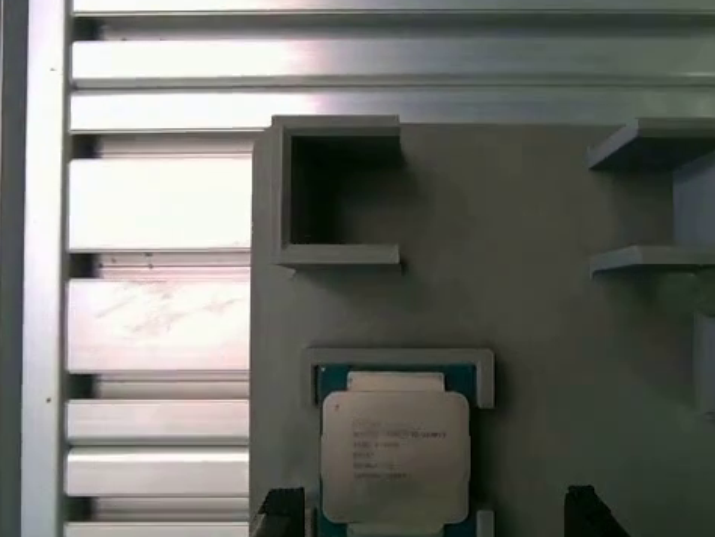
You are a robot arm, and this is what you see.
From where this photo was taken, how far away is the spot at 157,329? Answer: 0.202 m
How far is the spot at 519,448 located from the spot at 157,329? Answer: 0.124 m
Estimate how far from the lens the spot at 519,448 is. Answer: 0.185 m
Depth estimate for the spot at 248,133, please. Answer: 0.203 m
Is the spot at 583,233 out past 0.098 m from the camera? Answer yes or no. Answer: Yes
What's the distance from my viewpoint to the spot at 679,198? Answer: 0.181 m
